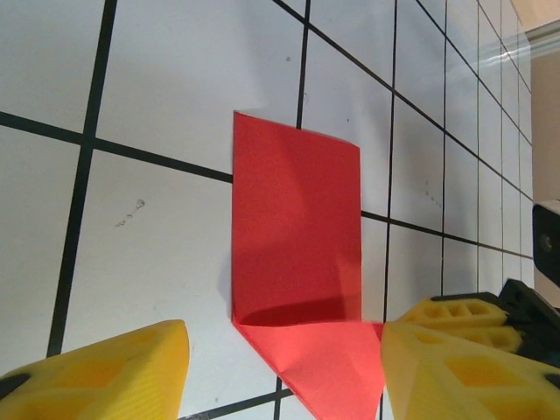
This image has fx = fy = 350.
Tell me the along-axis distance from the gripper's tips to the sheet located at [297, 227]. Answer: Around 9.2 centimetres to go.
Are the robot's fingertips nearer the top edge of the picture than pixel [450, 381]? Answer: Yes.
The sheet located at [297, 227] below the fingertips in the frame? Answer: No.
